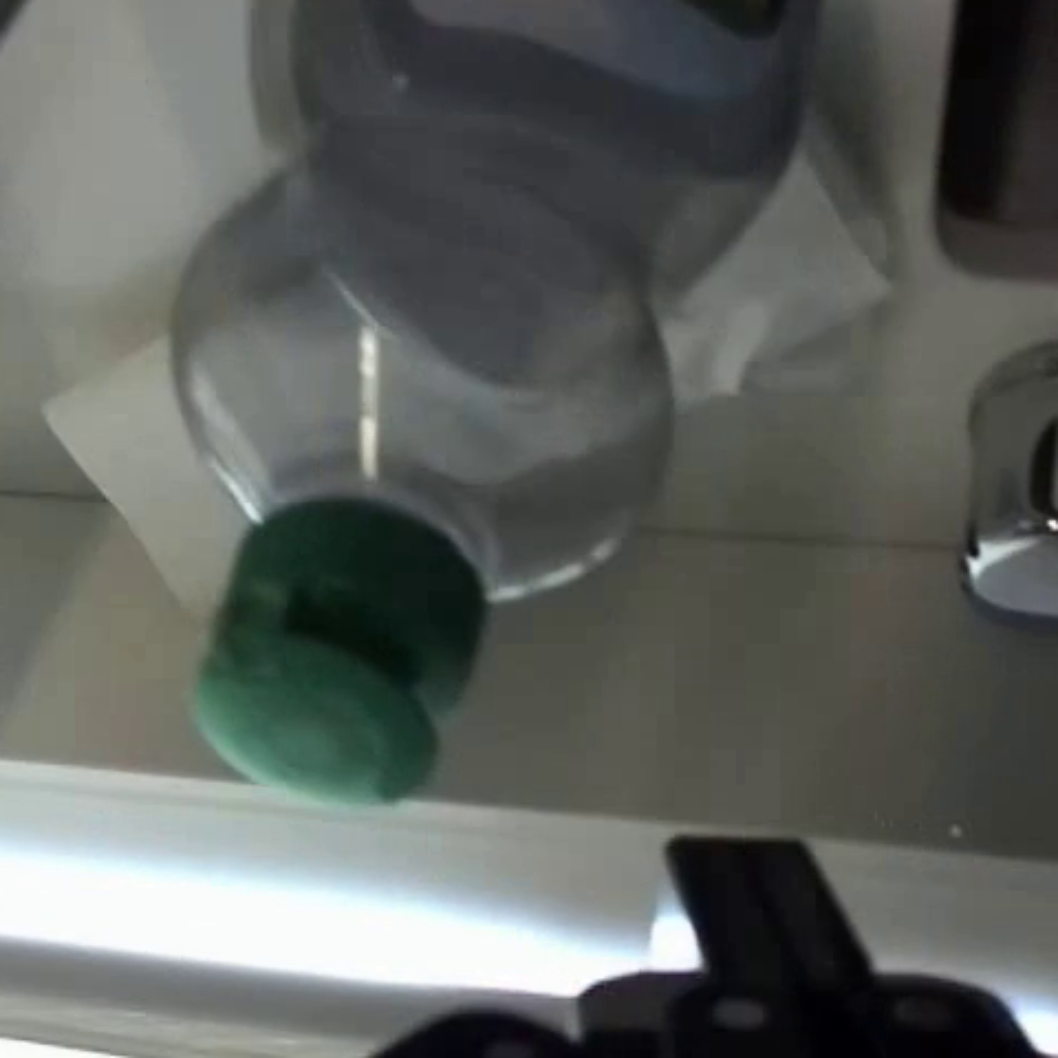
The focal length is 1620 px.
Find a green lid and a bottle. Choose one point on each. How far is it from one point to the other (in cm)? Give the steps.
Green lid: pixel (353, 609), depth ≈ 17.6 cm
Bottle: pixel (422, 373), depth ≈ 18.8 cm
Difference in the image plane ≈ 3.0 cm
Depth difference = 18.8 - 17.6 = 1.2 cm
Distance = sqrt(difference in the image plane^2 + depth difference^2) = sqrt(3.0^2 + 1.2^2) = 3.2 cm
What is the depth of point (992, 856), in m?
0.425
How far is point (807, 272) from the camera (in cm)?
35.3
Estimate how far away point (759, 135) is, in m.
0.244
